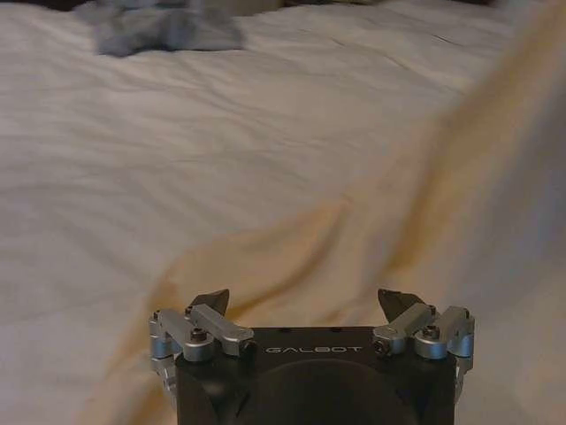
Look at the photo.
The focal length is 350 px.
Which would the camera see as farther away: pixel x=115, y=297 or pixel x=261, y=242? Tell me briefly.
Answer: The more distant is pixel x=261, y=242.
Length of the straight line joining pixel x=52, y=218 and pixel x=261, y=242? Tell me briefly.
Answer: It comes to 21.8 centimeters.
From the camera's point of view, which is nearer: pixel x=485, y=28 or pixel x=52, y=218? Tell me briefly.
Answer: Pixel x=52, y=218 is closer to the camera.
Say the depth of pixel x=190, y=201. Tell me briefly.
Answer: Its depth is about 40.2 centimeters.
Tell me the depth offset from pixel x=292, y=172 to pixel x=215, y=65. Tell me briefly.
Answer: Looks like 35.3 centimeters.
Pixel x=292, y=172 to pixel x=190, y=201, how far? Tell me briefly.
Answer: I get 14.5 centimeters.
